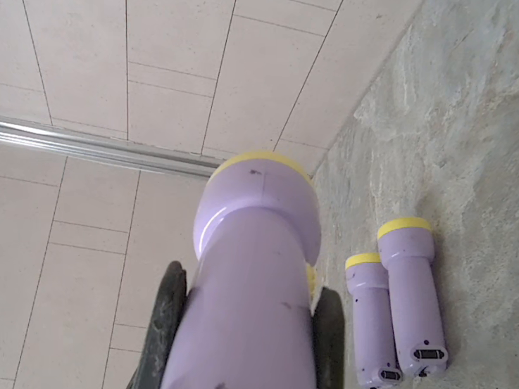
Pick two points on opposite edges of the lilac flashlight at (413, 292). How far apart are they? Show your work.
Actual size ~ 12.5 cm
Edges: (401, 218), (428, 374)
Apparent size = sqrt((428 - 401)**2 + (374 - 218)**2) = 158 px
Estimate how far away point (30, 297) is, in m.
0.756
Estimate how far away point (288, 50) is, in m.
0.615
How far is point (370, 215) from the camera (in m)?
0.571
